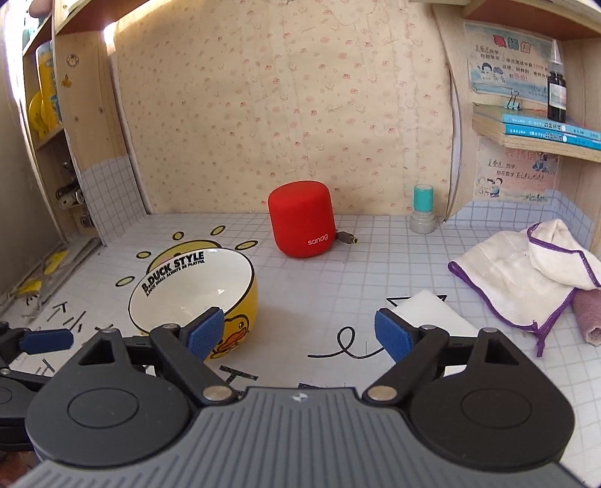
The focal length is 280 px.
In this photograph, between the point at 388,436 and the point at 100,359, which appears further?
the point at 100,359

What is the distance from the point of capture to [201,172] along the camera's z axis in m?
0.488

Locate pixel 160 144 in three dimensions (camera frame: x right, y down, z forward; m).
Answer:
(-0.274, -0.195, 0.471)

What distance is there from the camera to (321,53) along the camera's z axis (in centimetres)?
31.9

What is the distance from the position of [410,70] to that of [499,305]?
30.4 cm

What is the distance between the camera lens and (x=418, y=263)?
1.033ft

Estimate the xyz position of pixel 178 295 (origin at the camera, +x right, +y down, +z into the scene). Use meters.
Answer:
(-0.126, 0.051, 0.264)

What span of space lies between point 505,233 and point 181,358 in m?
0.379

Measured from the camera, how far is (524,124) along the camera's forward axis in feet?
0.622

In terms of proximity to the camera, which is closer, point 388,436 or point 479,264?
point 388,436

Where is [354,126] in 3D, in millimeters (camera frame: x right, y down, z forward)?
(75, -167, 366)

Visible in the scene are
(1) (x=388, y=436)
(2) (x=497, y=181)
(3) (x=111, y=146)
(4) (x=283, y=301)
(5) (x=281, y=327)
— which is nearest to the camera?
(1) (x=388, y=436)

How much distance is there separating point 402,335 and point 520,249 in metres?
0.291

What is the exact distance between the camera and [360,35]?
292mm

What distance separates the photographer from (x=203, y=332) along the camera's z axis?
101mm

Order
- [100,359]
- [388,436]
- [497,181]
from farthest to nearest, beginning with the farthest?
[497,181]
[100,359]
[388,436]

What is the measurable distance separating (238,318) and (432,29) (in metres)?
0.401

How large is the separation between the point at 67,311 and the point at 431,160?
1.917 feet

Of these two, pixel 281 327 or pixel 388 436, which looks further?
pixel 281 327

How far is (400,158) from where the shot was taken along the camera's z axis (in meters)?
0.376

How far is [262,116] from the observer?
1.301ft

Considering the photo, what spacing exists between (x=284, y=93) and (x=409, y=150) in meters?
0.197

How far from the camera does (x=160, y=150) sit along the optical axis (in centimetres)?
48.0
